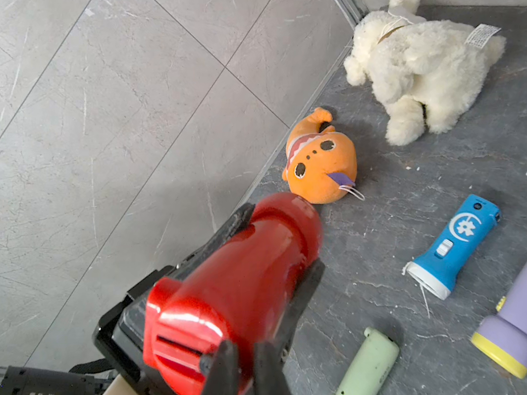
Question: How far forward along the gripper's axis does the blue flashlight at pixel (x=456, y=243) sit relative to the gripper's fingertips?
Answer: 24.1 centimetres.

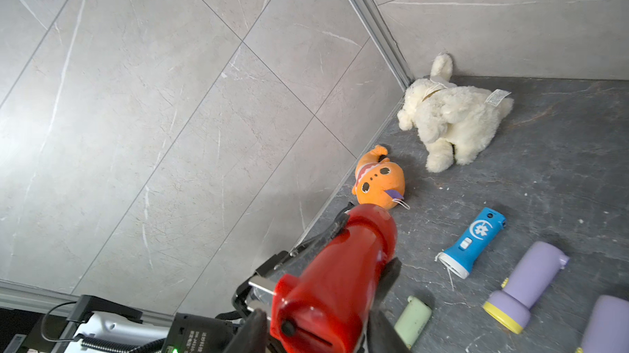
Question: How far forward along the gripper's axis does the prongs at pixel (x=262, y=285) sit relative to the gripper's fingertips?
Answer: 4.5 centimetres.

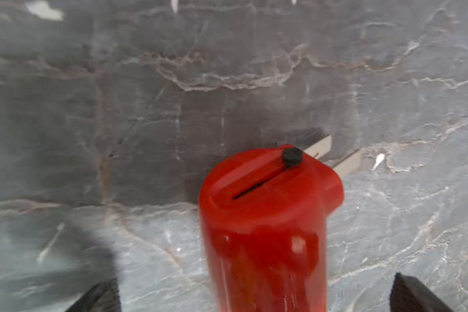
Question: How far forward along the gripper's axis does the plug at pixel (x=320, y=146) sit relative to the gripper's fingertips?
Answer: 3.4 centimetres.

